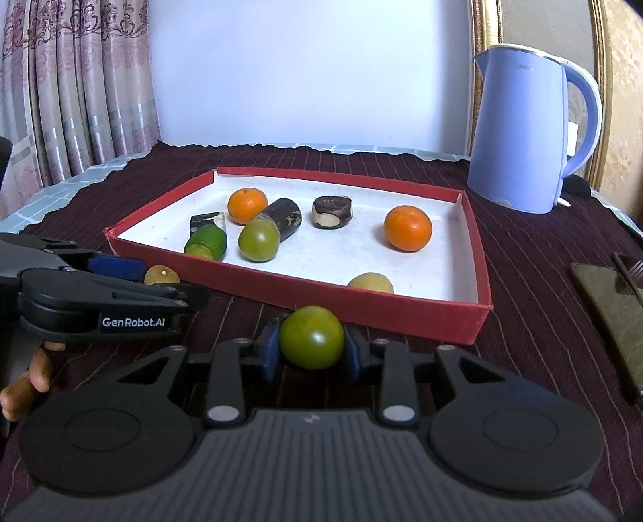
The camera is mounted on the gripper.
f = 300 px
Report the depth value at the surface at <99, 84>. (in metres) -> Roughly 0.770m.
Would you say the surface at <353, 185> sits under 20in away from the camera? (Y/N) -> Y.
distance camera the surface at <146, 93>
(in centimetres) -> Depth: 103.0cm.
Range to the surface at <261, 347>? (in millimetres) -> Maybe 102mm.
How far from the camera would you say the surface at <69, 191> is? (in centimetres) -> About 52.9cm.
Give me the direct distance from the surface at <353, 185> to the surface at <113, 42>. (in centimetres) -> Roughly 124.9cm.
